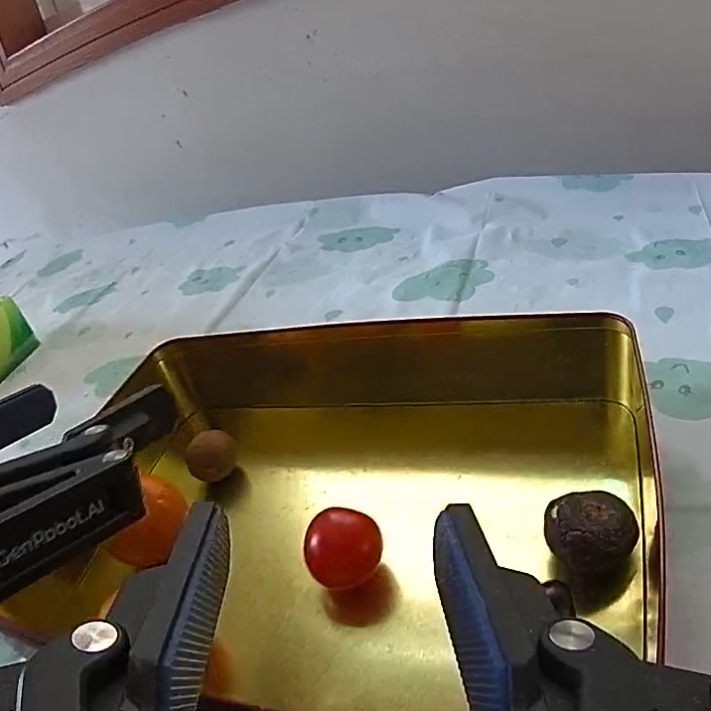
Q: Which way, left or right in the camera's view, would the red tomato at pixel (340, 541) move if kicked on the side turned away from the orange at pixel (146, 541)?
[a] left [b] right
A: [a] left
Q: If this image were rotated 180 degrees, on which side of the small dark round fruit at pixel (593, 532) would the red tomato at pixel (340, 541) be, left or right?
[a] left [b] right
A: [b] right
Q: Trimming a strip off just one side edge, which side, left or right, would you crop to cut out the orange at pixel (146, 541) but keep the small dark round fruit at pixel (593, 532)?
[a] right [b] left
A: [b] left
